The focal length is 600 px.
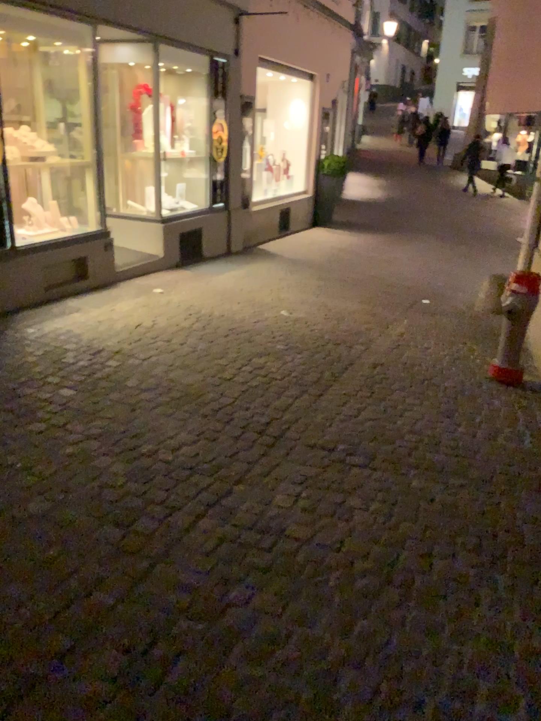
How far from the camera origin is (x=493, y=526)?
7.97ft

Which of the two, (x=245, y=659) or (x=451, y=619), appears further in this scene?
(x=451, y=619)

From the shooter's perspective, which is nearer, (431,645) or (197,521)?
(431,645)

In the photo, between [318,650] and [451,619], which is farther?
[451,619]

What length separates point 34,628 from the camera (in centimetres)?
179

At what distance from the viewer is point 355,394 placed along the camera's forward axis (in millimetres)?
3844

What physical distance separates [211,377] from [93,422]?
0.99m

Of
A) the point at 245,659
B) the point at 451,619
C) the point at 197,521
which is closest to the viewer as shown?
the point at 245,659

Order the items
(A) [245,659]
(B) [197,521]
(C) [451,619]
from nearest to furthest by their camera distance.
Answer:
(A) [245,659] → (C) [451,619] → (B) [197,521]

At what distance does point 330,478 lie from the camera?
9.16 feet

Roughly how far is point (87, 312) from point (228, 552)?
3.27 metres

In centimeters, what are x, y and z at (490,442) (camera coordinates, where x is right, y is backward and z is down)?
(118, -322, 48)

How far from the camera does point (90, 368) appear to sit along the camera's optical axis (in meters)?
3.82

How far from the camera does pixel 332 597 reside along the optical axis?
1978mm

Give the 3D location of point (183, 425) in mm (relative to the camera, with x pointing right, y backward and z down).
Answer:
(-460, -3217, 388)

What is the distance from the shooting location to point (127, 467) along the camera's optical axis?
8.96 feet

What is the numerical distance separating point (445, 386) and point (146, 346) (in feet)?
6.91

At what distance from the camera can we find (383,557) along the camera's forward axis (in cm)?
220

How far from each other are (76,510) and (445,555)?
1.42 meters

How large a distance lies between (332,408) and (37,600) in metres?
2.09

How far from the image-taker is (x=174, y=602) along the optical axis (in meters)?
1.93

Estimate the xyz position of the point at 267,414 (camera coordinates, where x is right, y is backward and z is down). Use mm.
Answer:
(-10, -3461, 353)

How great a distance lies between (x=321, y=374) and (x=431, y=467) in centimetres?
136
